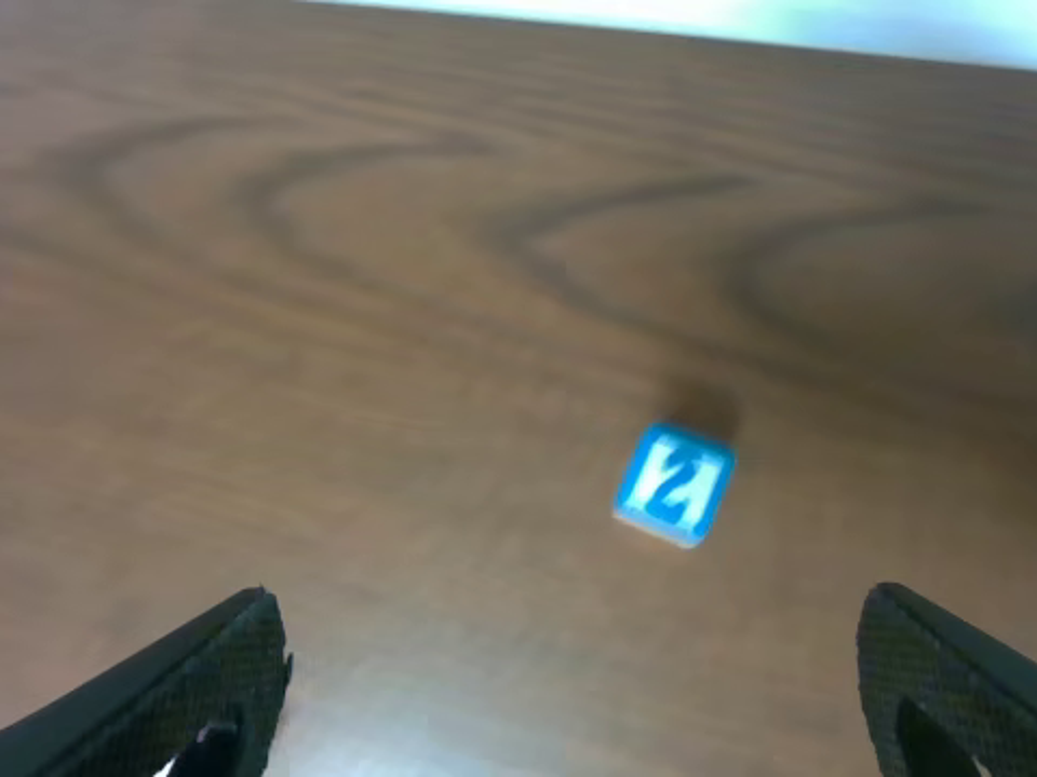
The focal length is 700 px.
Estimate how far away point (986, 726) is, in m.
0.064
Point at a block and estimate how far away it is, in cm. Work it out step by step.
Position in the image: (668, 497)
Opposite edges: (654, 533), (695, 435)
Apparent span = √((695 − 654)² + (533 − 435)²) = 106 px
Real span ≈ 3.4 cm
Depth = focal length × real span ÷ apparent span = 700 × 3.4 ÷ 106 = 22.5 cm
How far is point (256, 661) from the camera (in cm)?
8.9
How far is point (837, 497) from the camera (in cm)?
24.6
